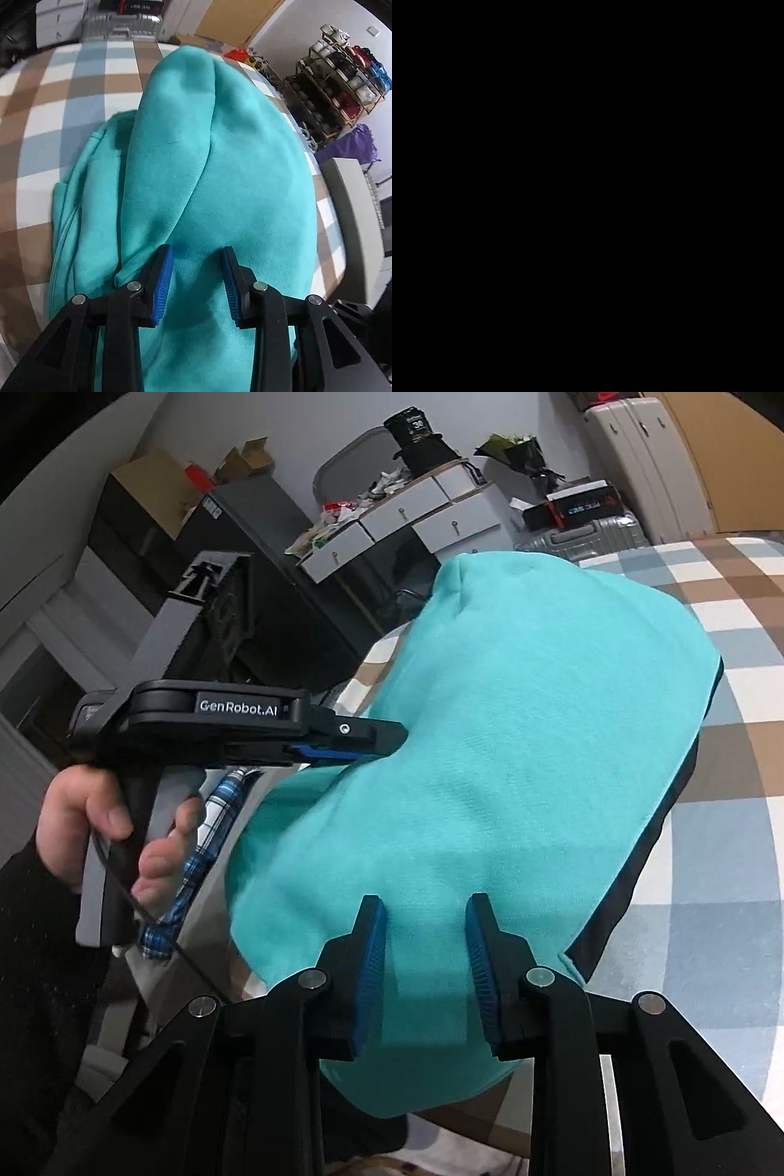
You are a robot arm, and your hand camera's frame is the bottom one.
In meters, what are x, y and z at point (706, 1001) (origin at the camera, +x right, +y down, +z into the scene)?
(0.136, 0.095, 0.096)

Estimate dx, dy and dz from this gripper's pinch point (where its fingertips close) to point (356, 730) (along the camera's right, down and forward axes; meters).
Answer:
(-0.027, -0.065, 0.018)

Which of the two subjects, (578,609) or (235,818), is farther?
(235,818)

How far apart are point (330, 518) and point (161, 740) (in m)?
1.760

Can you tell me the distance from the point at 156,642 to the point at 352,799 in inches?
4.34

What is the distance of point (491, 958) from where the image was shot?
8.1 centimetres

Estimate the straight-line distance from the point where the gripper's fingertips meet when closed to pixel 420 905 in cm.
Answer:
1.3

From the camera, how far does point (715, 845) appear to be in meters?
0.137

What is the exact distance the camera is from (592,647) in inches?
5.31

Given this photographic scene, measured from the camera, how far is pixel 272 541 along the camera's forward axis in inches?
59.54

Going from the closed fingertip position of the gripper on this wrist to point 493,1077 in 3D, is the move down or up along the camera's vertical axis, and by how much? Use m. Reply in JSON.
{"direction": "down", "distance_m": 0.065}

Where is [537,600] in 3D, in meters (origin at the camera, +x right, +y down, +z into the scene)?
(0.067, -0.088, 0.152)

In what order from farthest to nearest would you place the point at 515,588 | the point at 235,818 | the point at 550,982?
the point at 235,818 > the point at 515,588 > the point at 550,982

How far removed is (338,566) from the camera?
146.3cm

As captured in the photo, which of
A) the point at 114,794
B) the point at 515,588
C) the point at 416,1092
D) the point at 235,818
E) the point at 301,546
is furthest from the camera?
the point at 301,546

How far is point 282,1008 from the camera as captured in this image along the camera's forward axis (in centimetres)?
6.4

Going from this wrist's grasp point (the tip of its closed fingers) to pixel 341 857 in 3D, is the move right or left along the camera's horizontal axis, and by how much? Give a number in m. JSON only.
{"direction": "left", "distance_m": 0.031}

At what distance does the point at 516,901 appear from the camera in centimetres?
11.0

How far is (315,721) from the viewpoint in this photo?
5.23 inches

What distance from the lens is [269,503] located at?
1489 millimetres

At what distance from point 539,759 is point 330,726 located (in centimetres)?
7.7

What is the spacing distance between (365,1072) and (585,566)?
606 millimetres

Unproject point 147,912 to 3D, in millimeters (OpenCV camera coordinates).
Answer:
(-117, 58, 139)

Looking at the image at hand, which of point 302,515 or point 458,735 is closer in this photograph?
point 458,735

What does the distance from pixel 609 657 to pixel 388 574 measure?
184.1 centimetres

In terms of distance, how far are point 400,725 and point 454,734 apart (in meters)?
0.027
